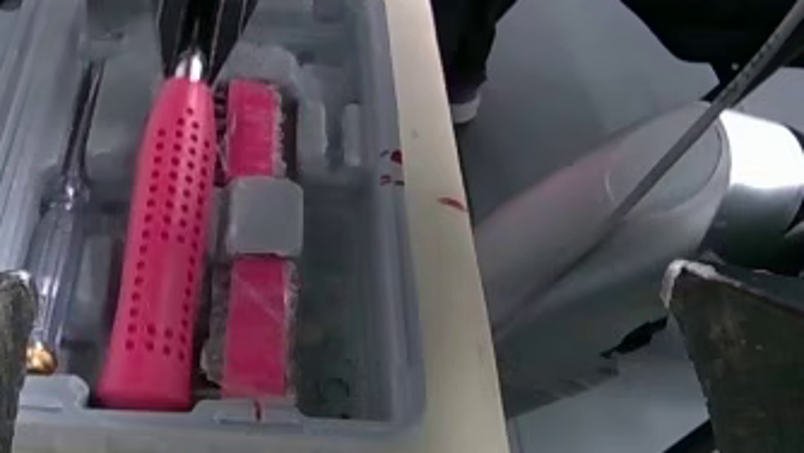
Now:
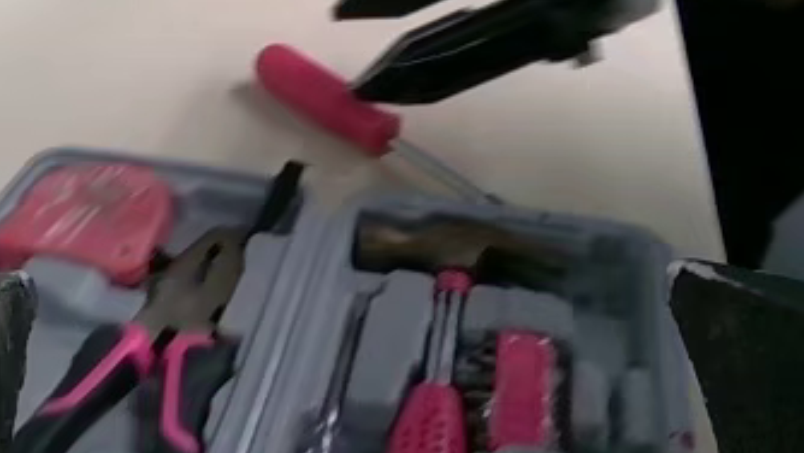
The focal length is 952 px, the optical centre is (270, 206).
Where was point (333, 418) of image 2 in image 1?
[74, 171]
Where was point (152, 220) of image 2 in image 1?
out of view
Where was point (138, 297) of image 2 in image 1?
out of view
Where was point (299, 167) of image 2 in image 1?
out of view
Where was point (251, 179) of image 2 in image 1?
out of view
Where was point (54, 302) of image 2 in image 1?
out of view
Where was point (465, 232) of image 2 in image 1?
out of view
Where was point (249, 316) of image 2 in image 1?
out of view
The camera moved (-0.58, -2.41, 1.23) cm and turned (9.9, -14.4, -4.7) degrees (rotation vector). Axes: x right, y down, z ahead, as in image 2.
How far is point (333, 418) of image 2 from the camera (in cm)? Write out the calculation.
Match in image 1: (74, 171)
Lens distortion: small
Corrected for the turn = (74, 171) rotated by (-9.9, 14.4, 4.7) degrees = (312, 330)
Shift in y = 330 − 418 = -88 px
Pixels from centre = 330 − 206 = 124 px
Depth = (focal length × move down − pixels from centre × move ahead) ÷ shift = (952 × (-2.41) − 124 × 1.23) ÷ (-88) = (-2294.32 − 152.52) ÷ (-88) = -2446.84 ÷ (-88) = 27.8 cm
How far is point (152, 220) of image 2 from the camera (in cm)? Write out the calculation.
Match in image 1: out of view, so can't triangulate
Estimated depth ≈ 35.1 cm
